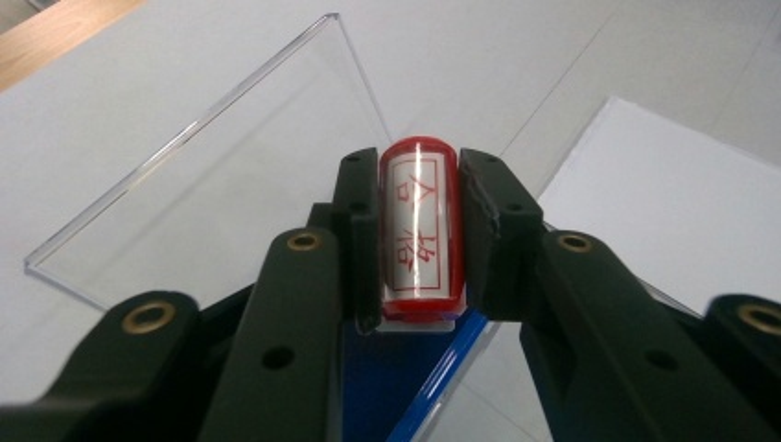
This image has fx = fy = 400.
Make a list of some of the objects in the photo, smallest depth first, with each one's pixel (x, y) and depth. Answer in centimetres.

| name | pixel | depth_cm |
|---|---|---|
| white paper | [417, 221] | 11.0 |
| white paper | [695, 216] | 21.1 |
| clear plastic lid | [199, 218] | 22.2 |

